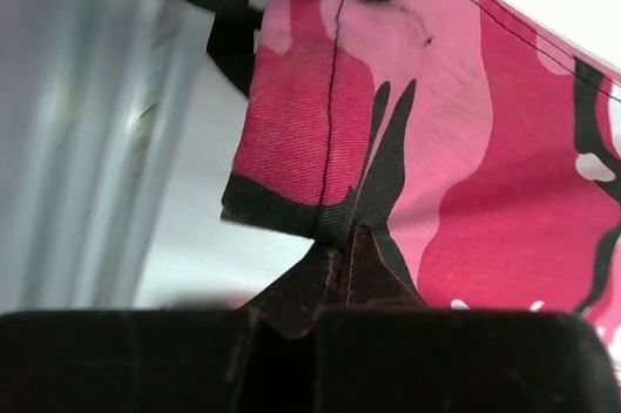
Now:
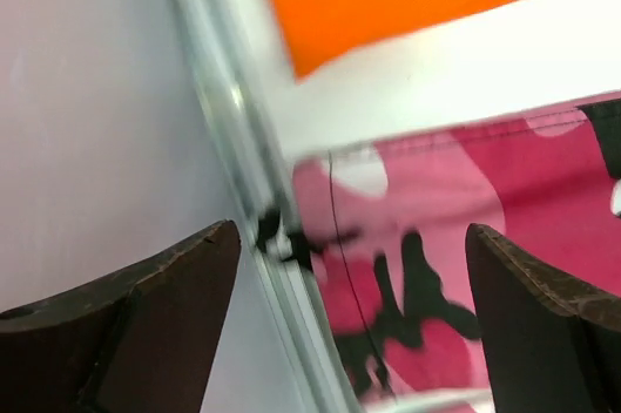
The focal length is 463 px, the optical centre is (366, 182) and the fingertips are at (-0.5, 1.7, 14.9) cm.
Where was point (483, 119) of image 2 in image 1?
[506, 3]
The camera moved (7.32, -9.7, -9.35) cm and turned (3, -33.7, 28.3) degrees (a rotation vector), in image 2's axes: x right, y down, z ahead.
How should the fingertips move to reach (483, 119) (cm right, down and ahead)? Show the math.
In image 1: (506, 3)
Lens distortion: small
Without the rotation = (506, 3) rotated by (-3, 33.7, -28.3) degrees = (734, -171)
Shift in y = -171 − 119 = -290 px
Pixels from centre = -171 − 182 = -353 px
Depth = (focal length × move down − pixels from centre × move ahead) / shift = (463 × (-9.7) − (-353) × (-9.35)) / (-290) = (-4491.1 − 3300.55) / (-290) = -7791.65 / (-290) = 26.9 cm
Right of the camera = (x − centre x) × depth / focal length = (483 − 366) × 26.9 / 463 = 6.8 cm
Down from the camera = (y − centre y) × depth / focal length = (119 − 182) × 26.9 / 463 = -3.7 cm
Offset = (right, down, depth) − fingertips = (6.8, -3.7, 26.9) − (-0.5, 1.7, 14.9) = (7.3, -5.4, 12.0) cm
Would the fingertips close on that exact spot? no
